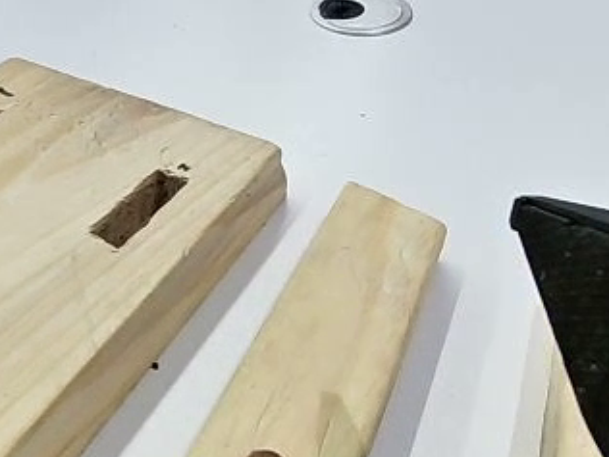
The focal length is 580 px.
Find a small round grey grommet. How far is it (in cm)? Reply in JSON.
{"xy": [361, 10], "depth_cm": 34.1}
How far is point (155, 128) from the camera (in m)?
0.217
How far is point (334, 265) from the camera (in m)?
0.169
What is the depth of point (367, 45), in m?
0.313
